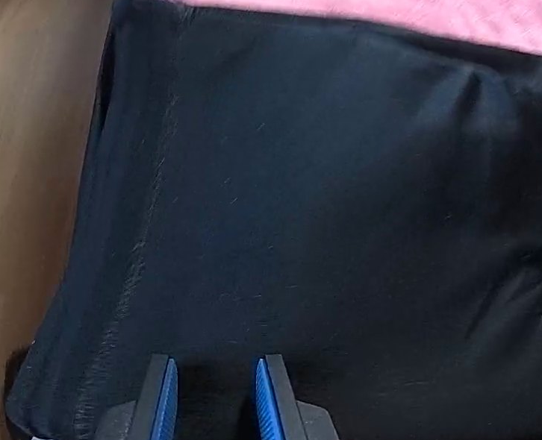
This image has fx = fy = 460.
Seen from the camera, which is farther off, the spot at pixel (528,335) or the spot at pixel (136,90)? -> The spot at pixel (136,90)
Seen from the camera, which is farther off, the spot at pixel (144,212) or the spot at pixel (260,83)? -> The spot at pixel (260,83)
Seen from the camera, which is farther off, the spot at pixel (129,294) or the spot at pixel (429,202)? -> The spot at pixel (429,202)
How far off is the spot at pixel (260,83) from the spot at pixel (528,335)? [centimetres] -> About 15.3 cm
